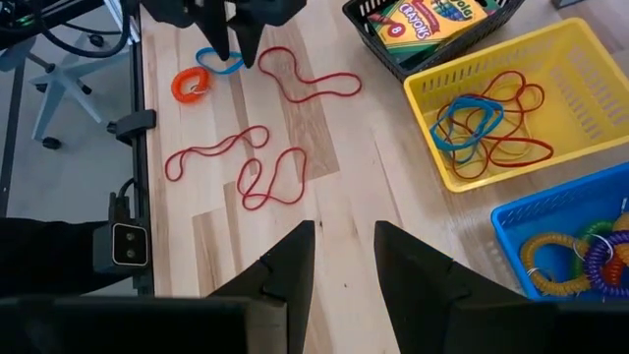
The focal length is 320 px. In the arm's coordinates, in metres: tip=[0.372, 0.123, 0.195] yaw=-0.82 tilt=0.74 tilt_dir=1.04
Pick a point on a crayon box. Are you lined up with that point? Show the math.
Crayon box: pixel (431, 18)
Spot straight below the gripper: (383, 270)
Offset right in the picture ~ 0.068 m
Offset up in the picture ~ 0.243 m
Picture right, in the arm's axes = (cos(yaw), sin(yaw)) = (cos(-0.82), sin(-0.82)) = (0.682, -0.731)
Picture up, in the arm's axes = (-sin(yaw), cos(yaw)) = (0.731, 0.682)
Move = offset right * picture right + offset up * picture up = 0.068 * (0.682, -0.731) + 0.243 * (0.731, 0.682) = (0.224, 0.116) m
Goal = tip + move = (0.372, 0.123) + (0.224, 0.116) = (0.596, 0.239) m
Distance to move = sqrt(0.224**2 + 0.116**2) = 0.252 m
Lined up (within 0.02 m)? 0.252 >= 0.02, so no
